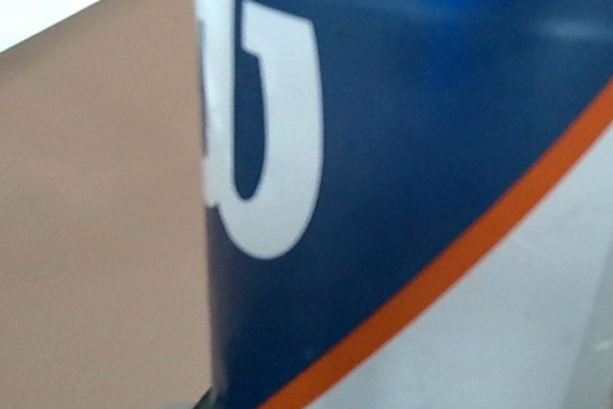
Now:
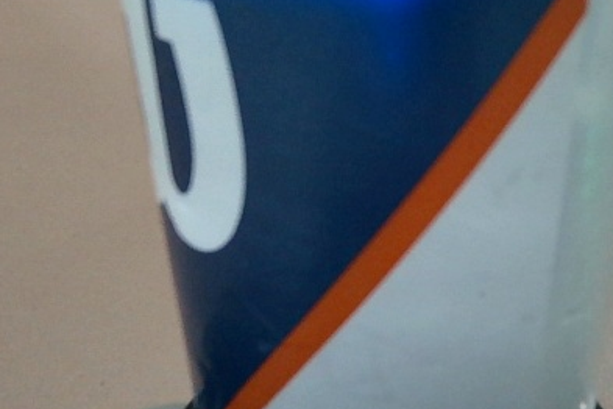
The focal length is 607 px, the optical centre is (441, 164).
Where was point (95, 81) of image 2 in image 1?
hidden
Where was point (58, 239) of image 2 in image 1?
hidden
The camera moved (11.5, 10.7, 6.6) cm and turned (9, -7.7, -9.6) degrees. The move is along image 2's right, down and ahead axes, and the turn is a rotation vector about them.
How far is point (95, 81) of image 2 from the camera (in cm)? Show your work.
In image 1: hidden, so can't triangulate
Depth ≈ 33.7 cm
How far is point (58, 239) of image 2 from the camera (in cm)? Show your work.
In image 1: hidden, so can't triangulate
Depth ≈ 26.0 cm
